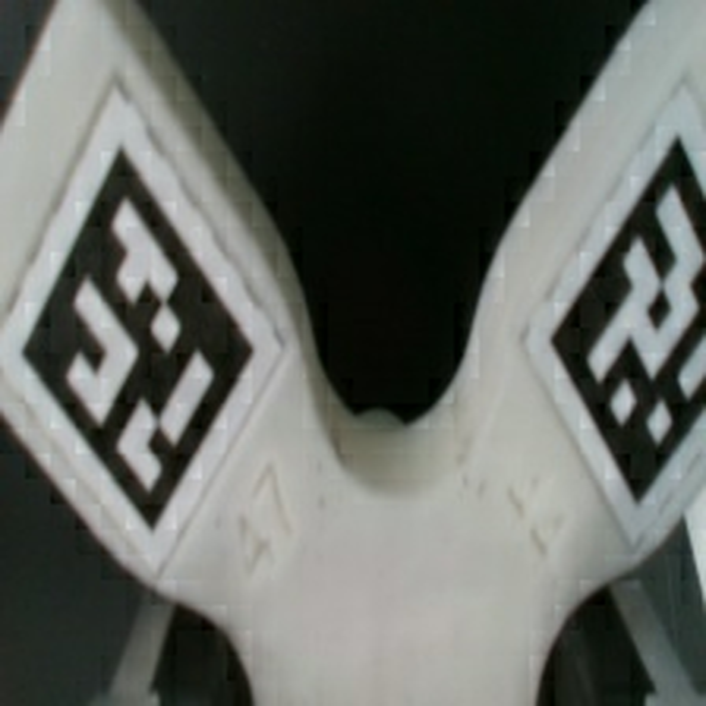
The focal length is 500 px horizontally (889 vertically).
Operator: checking depth order, pixel column 316, row 512 or pixel column 313, row 193 nearer the camera?
Robot: pixel column 316, row 512
Operator: Quick one: depth of pixel column 531, row 590?
Robot: 0.069 m
Operator: In this picture, how far from the camera is pixel column 17, row 364?
Robot: 0.060 m
Operator: What is the distance between pixel column 323, row 594 and pixel column 449, row 549, measured point to point?
Robot: 0.018 m
Operator: What's the range from the camera to pixel column 323, row 594?
Robot: 0.068 m
Operator: Depth reading at pixel column 502, row 386?
Robot: 0.064 m
Operator: Tell me how far into the scene pixel column 449, row 549 sits, measured from the camera.
Robot: 0.068 m
Operator: Measure pixel column 502, row 386 to pixel column 531, row 590, straight line.
Robot: 0.018 m
